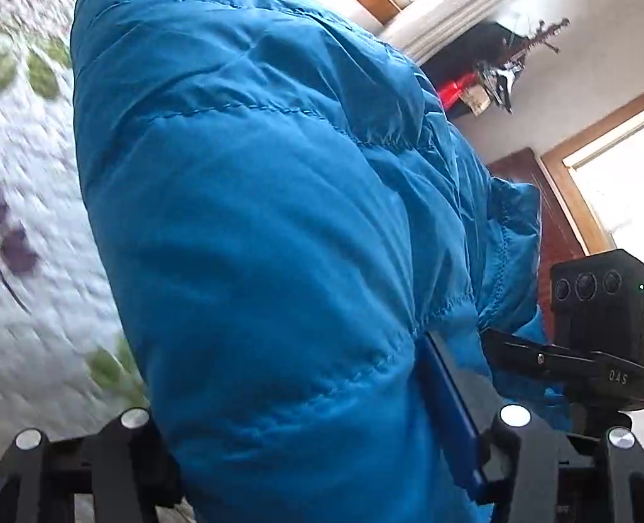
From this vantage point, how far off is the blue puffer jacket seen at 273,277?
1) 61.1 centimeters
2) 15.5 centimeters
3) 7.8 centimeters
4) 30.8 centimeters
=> 3
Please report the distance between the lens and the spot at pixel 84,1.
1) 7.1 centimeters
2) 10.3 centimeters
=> 2
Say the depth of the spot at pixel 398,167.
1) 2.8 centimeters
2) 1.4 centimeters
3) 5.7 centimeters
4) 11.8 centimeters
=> 4
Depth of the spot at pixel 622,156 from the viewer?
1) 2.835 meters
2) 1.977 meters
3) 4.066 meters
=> 2
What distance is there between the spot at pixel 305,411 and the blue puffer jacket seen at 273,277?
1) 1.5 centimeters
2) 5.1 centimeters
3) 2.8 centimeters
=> 3
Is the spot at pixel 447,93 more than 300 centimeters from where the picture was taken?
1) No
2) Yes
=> 1
